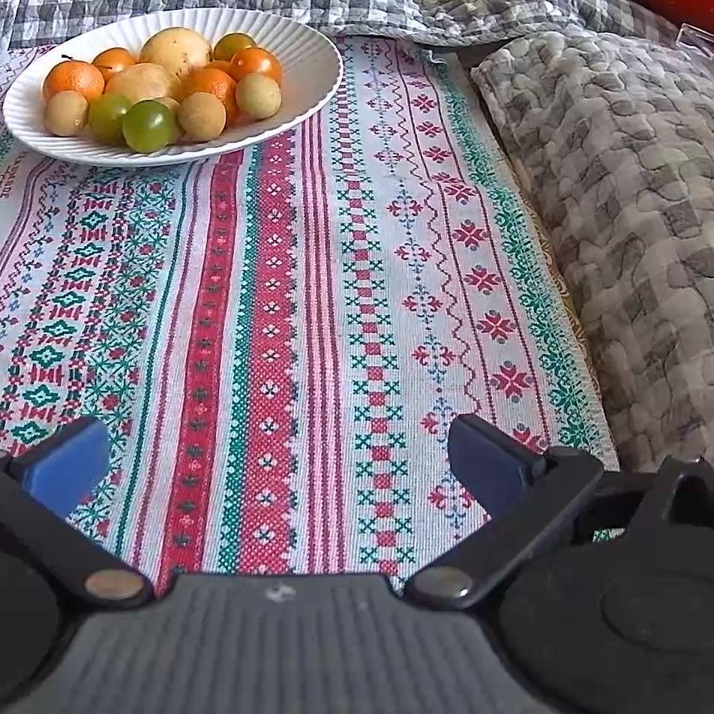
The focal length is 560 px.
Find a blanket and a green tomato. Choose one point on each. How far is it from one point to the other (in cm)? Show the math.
Blanket: at (280, 322), depth ~ 23.8 cm
Green tomato: at (151, 126), depth ~ 26.7 cm
Offset across the image ~ 11.6 cm
Depth offset = 26.7 - 23.8 = 2.9 cm
Distance = sqrt(offset across the image**2 + depth offset**2) = sqrt(11.6**2 + 2.9**2) = 12.0 cm
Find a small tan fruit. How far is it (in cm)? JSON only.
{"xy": [67, 109], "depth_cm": 28.0}
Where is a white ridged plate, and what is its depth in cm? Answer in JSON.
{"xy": [313, 68], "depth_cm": 33.1}
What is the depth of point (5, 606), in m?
0.048
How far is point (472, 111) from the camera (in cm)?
36.0
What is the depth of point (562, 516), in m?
0.067
